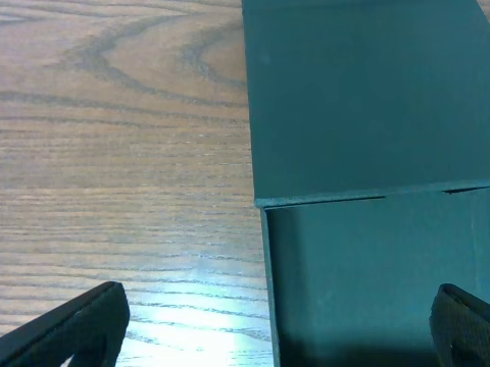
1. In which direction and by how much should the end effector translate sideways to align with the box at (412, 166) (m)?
0.086m to the right
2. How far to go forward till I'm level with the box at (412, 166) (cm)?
12.0cm
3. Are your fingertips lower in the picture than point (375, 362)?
no
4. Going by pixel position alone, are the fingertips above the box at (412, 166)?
no
